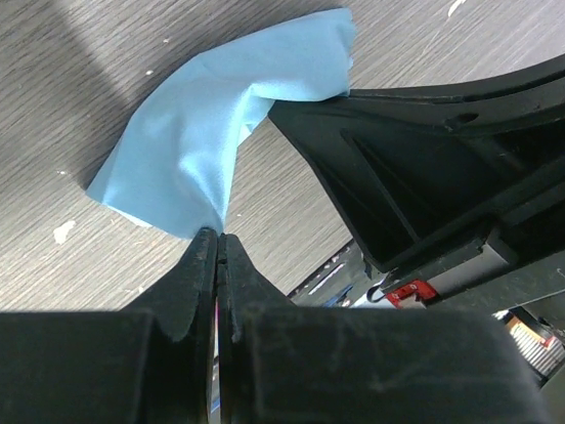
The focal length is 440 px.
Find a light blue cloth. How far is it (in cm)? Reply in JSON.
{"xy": [166, 173], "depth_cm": 14.7}
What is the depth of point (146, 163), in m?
0.149
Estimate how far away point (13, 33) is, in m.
0.116
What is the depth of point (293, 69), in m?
0.158
